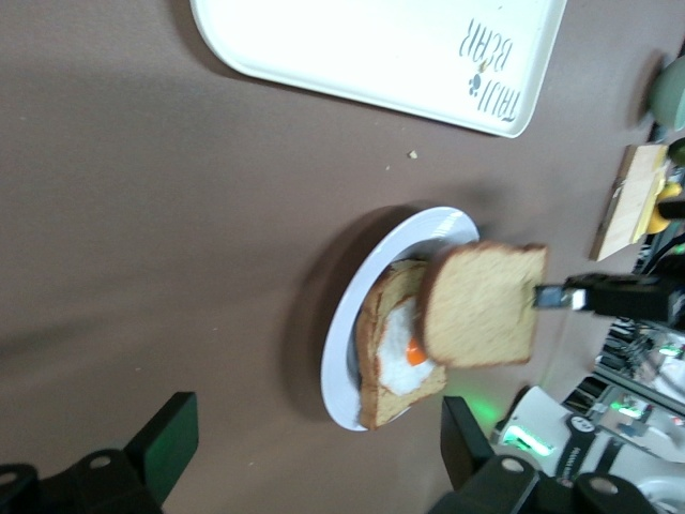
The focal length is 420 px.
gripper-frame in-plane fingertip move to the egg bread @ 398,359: 5.6cm to the right; 4.0cm down
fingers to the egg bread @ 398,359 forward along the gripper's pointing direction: 19.3cm
